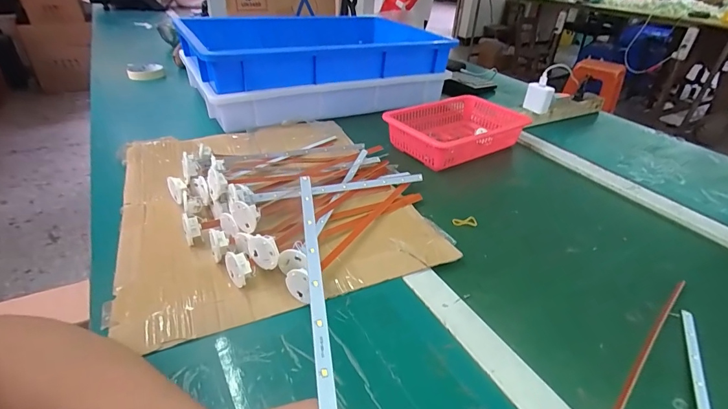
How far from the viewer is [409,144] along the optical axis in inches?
27.50

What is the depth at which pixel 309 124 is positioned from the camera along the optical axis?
0.784 metres

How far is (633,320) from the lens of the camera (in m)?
0.405

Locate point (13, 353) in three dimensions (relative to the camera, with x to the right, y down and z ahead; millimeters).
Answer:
(-249, 106, 273)

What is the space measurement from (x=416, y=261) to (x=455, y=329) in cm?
9.6

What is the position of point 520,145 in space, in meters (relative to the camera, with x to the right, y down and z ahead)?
(0.316, -0.120, 0.774)

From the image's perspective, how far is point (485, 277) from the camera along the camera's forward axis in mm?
448

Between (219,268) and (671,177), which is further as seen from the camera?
(671,177)

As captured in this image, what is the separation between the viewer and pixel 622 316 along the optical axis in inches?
16.13

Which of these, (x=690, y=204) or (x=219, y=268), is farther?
(x=690, y=204)

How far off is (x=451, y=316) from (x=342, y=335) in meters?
0.112

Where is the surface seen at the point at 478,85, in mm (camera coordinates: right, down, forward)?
(309, -319, 1029)

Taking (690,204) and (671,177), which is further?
(671,177)

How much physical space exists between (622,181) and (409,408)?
581 millimetres

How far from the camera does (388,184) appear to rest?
0.579m

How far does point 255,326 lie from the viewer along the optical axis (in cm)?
37.4

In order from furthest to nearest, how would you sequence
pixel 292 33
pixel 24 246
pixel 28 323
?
pixel 24 246, pixel 292 33, pixel 28 323

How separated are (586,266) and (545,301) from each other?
0.095 m

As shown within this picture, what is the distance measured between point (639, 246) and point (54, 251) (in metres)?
2.021

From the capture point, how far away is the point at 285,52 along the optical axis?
0.698m

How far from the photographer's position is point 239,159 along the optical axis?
0.625 metres

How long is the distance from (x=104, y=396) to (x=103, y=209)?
1.172ft

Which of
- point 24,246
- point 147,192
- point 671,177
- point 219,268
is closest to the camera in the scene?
point 219,268
